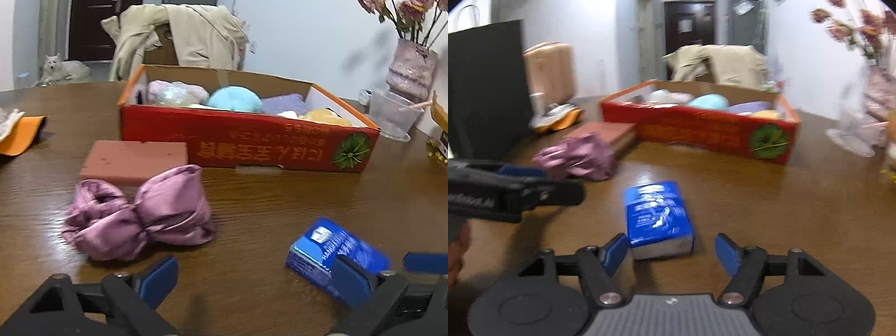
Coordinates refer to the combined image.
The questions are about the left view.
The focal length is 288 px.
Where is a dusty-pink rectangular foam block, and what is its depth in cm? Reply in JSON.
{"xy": [134, 160], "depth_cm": 24.9}
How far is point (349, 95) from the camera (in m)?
1.044
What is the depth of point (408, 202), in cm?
35.8
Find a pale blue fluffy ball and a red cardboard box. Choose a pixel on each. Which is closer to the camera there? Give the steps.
Pale blue fluffy ball: pixel (234, 101), depth ≈ 44.0 cm
Red cardboard box: pixel (250, 147), depth ≈ 32.3 cm
Comparison: 32.3 < 44.0
Answer: red cardboard box
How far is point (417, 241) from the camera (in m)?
0.288
